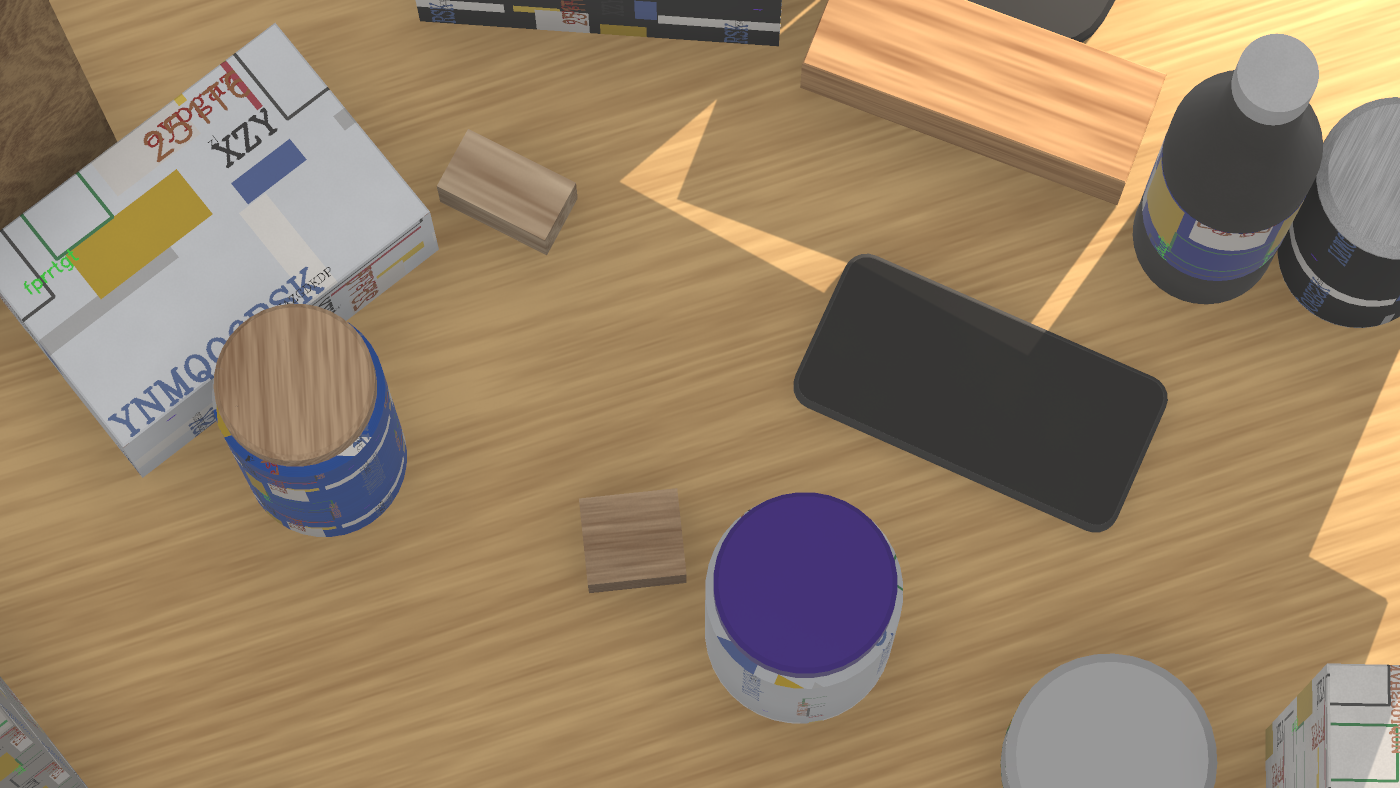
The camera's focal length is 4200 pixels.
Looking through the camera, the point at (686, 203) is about 1.77 m away.
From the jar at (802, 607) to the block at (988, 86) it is 0.26 m.
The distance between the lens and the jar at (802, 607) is 1.61 m.
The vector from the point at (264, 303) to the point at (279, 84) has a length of 0.09 m.
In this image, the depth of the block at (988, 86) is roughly 1.74 m.
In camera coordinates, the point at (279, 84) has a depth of 1.71 m.
